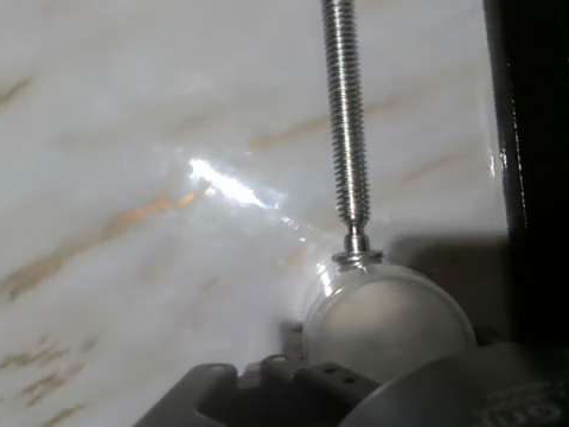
Tell me the distance from the camera to the spot at pixel (242,76). [centimetres] A rough figure will do. Answer: 28
Say the depth of the spot at pixel (327,129). [centimetres] A rough figure will do. Answer: 28
What depth would a depth sensor at the camera report for the spot at pixel (332,209)? [centimetres] A rough figure will do. Answer: 28
What is the distance between the camera and the spot at pixel (114,208)? [centimetres] A rough figure will do. Answer: 28
Let me know the depth of the spot at pixel (287,326). [centimetres] A rough figure will do. Answer: 28
